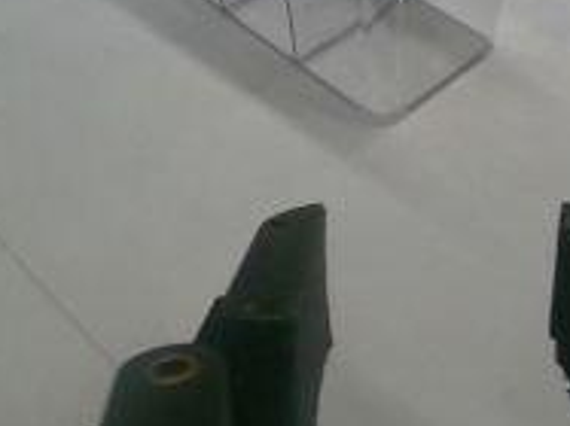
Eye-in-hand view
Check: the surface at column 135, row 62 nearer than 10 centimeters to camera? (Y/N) N
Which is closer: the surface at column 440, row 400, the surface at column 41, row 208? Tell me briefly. The surface at column 440, row 400, it seems.
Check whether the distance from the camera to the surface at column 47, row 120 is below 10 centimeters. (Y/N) N
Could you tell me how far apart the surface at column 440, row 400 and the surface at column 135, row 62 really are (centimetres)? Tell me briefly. They're about 15.9 centimeters apart.
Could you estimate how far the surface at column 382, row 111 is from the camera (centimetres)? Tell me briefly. Depth: 21.3 centimeters.
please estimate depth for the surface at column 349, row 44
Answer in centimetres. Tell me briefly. That's 20.1 centimeters.
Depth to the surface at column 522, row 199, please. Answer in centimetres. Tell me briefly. The surface at column 522, row 199 sits about 18.9 centimeters away.
